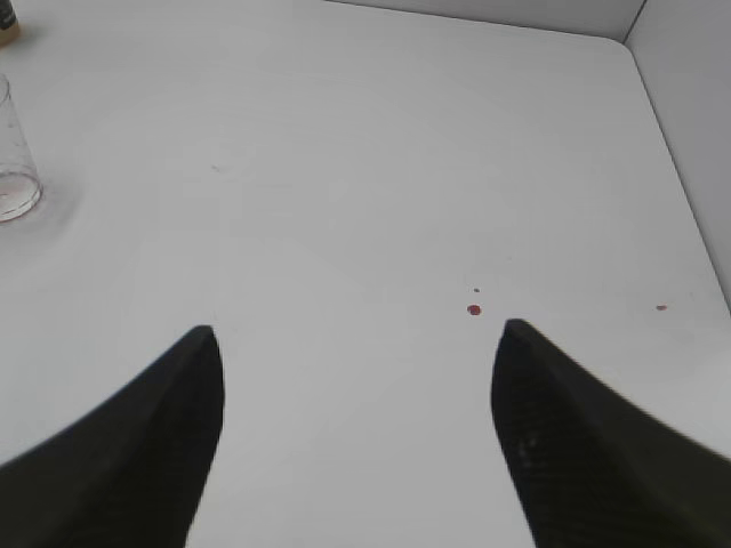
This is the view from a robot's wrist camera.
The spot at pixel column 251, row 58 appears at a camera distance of 22 in.
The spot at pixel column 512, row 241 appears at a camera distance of 17 in.
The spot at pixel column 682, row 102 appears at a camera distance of 21 in.
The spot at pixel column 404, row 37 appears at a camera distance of 24 in.
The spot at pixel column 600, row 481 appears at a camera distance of 3 in.
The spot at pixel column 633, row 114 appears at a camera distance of 22 in.
